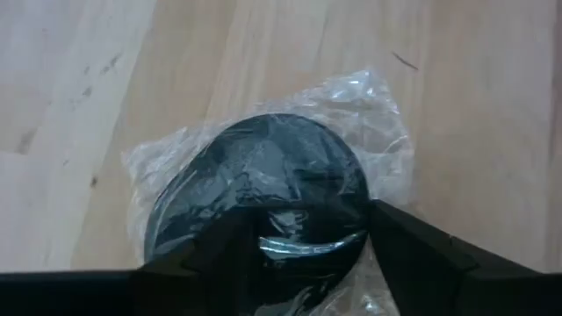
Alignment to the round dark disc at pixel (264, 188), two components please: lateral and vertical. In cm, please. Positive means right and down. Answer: -1.7, -1.1
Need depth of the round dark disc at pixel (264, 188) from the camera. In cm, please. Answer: 10.4
